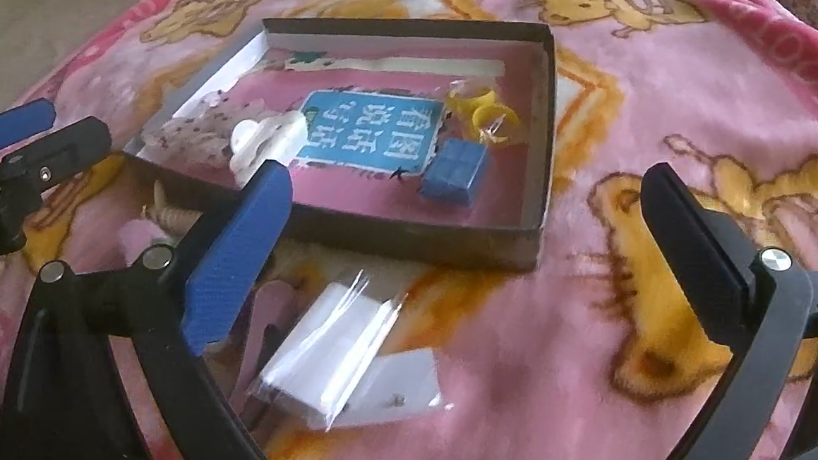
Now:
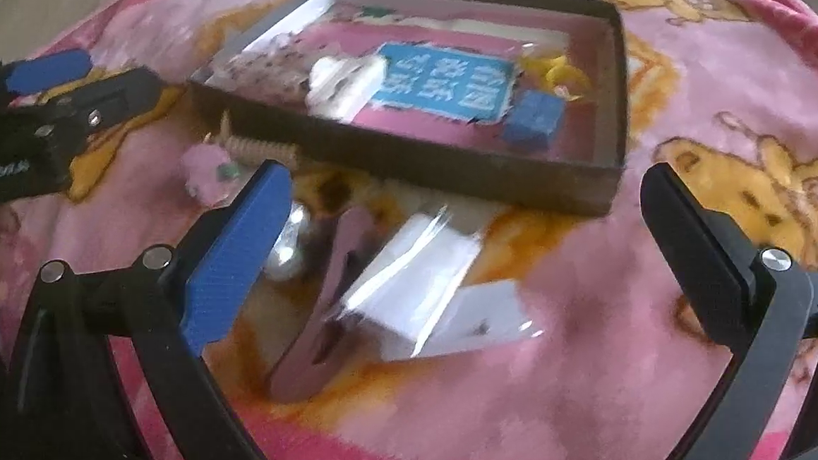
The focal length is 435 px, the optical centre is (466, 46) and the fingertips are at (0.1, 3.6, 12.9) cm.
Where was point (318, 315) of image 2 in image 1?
[241, 389]
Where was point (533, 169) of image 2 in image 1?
[447, 232]
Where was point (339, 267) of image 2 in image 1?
[258, 341]
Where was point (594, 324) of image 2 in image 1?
[518, 390]
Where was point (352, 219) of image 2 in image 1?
[269, 293]
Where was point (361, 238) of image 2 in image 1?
[282, 310]
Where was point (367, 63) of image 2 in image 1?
[289, 121]
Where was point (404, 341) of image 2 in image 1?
[318, 415]
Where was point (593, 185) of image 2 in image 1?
[512, 245]
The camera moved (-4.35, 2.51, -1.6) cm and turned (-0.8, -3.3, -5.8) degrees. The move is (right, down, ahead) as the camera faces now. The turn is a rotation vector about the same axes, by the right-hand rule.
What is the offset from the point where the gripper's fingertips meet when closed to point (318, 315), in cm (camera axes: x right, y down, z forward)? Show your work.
Match in image 1: (241, 389)
Lens distortion: too large to triangulate
Depth by eye ~ 14.8 cm
Right of the camera ~ -6.1 cm
Down from the camera ~ 11.2 cm
From the fingertips = (right, down, depth) - fingertips = (-6.1, 11.2, 14.8) - (0.1, 3.6, 12.9) = (-6.2, 7.6, 1.9) cm
Is that point where the fingertips would close? no
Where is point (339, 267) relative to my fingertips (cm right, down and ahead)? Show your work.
Match in image 1: (258, 341)
Lens distortion: too large to triangulate
Depth by eye ~ 17.0 cm
Right of the camera ~ -5.7 cm
Down from the camera ~ 9.9 cm
From the fingertips = (right, down, depth) - fingertips = (-5.7, 9.9, 17.0) - (0.1, 3.6, 12.9) = (-5.8, 6.3, 4.1) cm
Is that point where the fingertips would close? no
